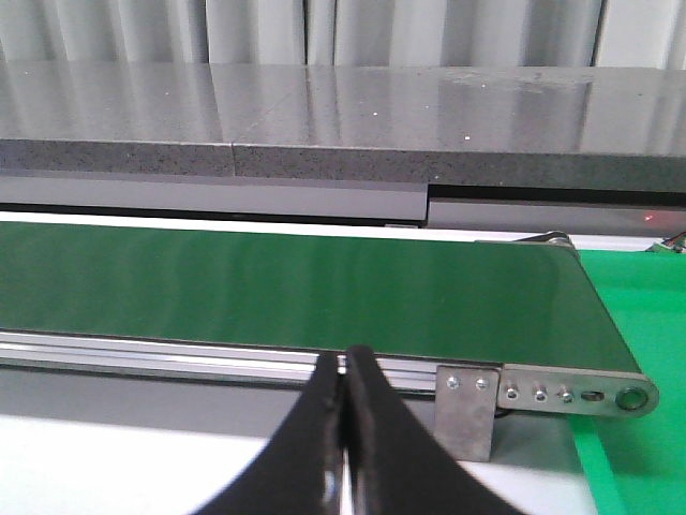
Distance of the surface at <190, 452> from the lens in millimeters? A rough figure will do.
332 mm.
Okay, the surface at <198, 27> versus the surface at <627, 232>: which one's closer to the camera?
That would be the surface at <627, 232>.
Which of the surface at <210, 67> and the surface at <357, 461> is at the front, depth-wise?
The surface at <357, 461> is closer to the camera.
